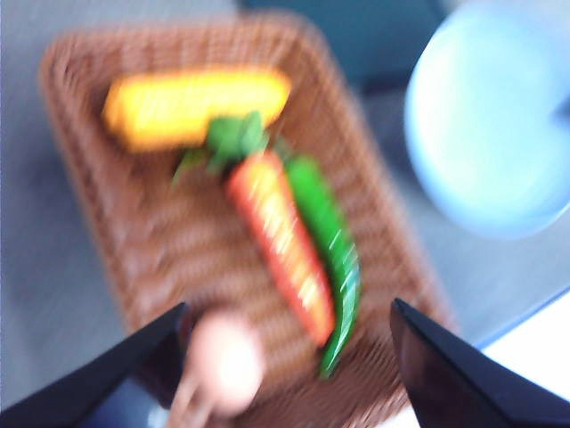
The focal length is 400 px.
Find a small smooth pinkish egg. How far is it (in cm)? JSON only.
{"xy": [226, 354], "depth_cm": 24.3}
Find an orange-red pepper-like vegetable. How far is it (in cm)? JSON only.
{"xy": [258, 186], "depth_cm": 27.7}
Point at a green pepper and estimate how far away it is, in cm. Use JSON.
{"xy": [315, 201], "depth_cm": 29.6}
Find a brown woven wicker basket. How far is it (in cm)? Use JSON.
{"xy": [176, 244], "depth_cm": 28.5}
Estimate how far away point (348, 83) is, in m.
0.399
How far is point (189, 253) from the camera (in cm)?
28.7
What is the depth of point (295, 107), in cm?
33.6
